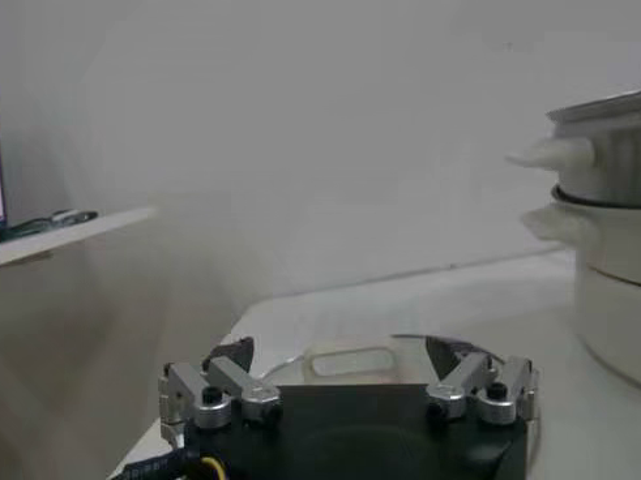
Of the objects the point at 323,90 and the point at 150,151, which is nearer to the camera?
the point at 323,90

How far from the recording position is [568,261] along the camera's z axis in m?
0.620

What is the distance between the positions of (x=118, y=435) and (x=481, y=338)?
802mm

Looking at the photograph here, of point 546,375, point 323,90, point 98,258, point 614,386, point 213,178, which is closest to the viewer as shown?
point 614,386

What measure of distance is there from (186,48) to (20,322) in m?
0.650

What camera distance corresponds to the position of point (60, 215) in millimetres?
621

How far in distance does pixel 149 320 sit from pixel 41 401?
0.343 metres

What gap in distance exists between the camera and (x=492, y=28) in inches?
24.67

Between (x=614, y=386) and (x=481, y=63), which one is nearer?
(x=614, y=386)

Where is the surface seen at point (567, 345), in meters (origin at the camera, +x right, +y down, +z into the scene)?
(0.238, 0.101, 0.412)

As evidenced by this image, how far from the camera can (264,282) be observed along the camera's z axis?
0.769 m

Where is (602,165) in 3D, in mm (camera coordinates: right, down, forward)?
(201, -54, 305)

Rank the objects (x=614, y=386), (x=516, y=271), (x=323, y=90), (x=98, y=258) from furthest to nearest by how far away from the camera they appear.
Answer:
(x=98, y=258)
(x=323, y=90)
(x=516, y=271)
(x=614, y=386)

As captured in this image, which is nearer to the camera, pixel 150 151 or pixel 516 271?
pixel 516 271

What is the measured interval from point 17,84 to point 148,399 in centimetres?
64.3

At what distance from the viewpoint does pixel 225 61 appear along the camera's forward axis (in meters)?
0.698

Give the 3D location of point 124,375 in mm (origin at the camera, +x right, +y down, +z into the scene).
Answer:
(-397, 273, 859)

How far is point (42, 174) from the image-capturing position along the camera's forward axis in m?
0.792

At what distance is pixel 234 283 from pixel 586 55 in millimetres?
661

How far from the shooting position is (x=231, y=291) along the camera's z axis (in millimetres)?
783

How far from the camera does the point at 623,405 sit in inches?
12.38

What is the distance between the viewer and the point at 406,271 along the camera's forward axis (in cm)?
72.5

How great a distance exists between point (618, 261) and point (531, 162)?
9.5cm
